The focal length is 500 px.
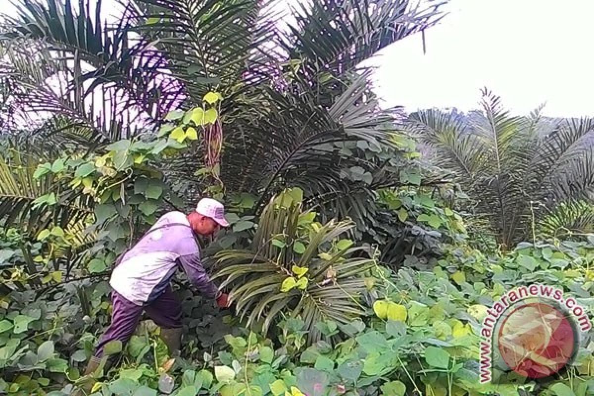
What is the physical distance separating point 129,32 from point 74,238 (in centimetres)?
131

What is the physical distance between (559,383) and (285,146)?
5.85 ft

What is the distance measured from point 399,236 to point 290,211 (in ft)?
4.07

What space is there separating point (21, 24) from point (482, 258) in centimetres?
286

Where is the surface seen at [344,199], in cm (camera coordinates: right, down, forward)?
(29, 1, 299)

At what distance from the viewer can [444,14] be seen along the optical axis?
8.68ft

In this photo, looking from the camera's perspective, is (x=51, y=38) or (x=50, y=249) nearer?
(x=51, y=38)

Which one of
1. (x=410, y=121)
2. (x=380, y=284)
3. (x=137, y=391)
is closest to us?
(x=137, y=391)

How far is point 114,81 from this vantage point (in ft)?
8.91

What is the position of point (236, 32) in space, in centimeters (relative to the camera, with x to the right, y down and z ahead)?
(-32, -86, 260)

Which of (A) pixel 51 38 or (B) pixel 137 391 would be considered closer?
(B) pixel 137 391

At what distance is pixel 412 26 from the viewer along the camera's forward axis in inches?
108

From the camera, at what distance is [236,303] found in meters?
2.25

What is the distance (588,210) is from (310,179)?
324 cm

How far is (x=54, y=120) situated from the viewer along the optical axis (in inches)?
123

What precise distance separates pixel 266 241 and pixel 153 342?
27.6 inches

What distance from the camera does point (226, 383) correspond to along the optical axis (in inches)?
67.0

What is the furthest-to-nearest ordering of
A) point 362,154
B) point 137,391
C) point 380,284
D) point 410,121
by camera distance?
1. point 410,121
2. point 362,154
3. point 380,284
4. point 137,391

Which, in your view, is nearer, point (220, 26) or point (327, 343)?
point (327, 343)

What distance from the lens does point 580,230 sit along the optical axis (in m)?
4.69

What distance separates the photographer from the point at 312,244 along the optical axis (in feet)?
7.47

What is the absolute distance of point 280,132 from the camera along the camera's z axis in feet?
8.82

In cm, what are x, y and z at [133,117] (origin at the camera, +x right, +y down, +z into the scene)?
(-96, -48, 294)
